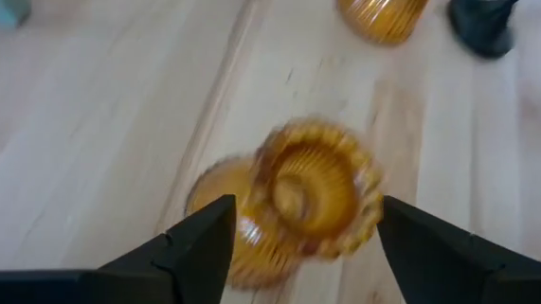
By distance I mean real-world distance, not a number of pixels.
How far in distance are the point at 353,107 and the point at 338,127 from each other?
0.020m

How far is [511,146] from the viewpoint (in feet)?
0.764

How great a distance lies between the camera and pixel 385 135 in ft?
0.664

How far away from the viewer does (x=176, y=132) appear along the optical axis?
0.542 feet

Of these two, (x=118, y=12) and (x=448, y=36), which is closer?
(x=118, y=12)

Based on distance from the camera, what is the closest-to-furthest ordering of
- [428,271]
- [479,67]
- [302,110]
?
[428,271], [302,110], [479,67]

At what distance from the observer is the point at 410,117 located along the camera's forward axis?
0.699ft

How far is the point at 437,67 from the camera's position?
236mm

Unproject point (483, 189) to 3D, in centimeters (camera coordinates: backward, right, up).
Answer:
(-21.2, 15.2, -2.7)

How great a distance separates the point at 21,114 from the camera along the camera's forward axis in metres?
0.147

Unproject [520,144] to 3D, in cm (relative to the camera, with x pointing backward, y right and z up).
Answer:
(-23.7, 20.1, 0.6)

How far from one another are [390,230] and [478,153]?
0.174 metres

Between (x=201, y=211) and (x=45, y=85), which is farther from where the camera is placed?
(x=45, y=85)

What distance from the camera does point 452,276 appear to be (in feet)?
0.216

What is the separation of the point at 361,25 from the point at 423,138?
92 mm

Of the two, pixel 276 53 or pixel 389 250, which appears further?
pixel 276 53

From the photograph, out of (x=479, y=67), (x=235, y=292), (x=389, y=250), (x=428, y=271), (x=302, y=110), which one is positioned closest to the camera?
(x=428, y=271)

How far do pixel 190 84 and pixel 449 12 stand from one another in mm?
229

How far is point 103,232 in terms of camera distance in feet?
0.466

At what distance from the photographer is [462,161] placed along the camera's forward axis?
0.704ft

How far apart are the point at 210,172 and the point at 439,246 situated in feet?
0.386

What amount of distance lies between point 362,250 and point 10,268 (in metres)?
0.167

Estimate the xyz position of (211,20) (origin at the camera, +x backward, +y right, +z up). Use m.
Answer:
(-0.192, -0.036, 0.082)
